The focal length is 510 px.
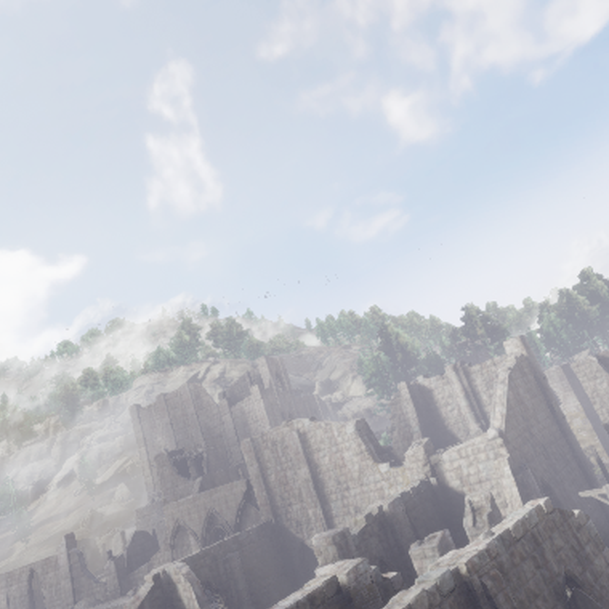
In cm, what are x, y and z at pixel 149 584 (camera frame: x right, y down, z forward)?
(-948, 1683, 3238)

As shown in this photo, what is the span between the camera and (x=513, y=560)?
16.2m

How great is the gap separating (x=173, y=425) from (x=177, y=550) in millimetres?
26178

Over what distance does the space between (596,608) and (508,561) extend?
3024mm

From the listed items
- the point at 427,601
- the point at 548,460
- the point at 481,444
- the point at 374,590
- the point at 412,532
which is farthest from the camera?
the point at 548,460

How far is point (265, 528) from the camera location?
39.6m

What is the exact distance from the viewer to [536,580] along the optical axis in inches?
647

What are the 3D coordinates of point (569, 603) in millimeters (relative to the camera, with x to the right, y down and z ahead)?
(7875, 8899, 16895)

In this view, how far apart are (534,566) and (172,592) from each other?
23.6 meters

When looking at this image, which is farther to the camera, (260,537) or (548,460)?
(260,537)

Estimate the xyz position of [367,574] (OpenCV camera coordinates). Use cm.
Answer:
(195, 859, 1754)

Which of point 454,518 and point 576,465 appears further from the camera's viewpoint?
point 576,465

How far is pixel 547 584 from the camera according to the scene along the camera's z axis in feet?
54.9

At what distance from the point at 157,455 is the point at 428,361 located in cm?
4292

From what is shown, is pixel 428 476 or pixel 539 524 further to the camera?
pixel 428 476

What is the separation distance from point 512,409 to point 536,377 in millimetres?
6038

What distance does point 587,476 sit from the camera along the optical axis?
3520 cm

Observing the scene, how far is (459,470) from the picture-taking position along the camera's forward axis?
102 ft

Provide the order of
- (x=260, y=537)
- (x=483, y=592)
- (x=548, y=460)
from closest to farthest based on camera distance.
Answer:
(x=483, y=592), (x=548, y=460), (x=260, y=537)

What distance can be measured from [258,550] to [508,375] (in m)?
21.3

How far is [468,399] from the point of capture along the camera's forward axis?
39.8 m

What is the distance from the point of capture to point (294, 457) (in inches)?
1519

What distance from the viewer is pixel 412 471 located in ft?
107
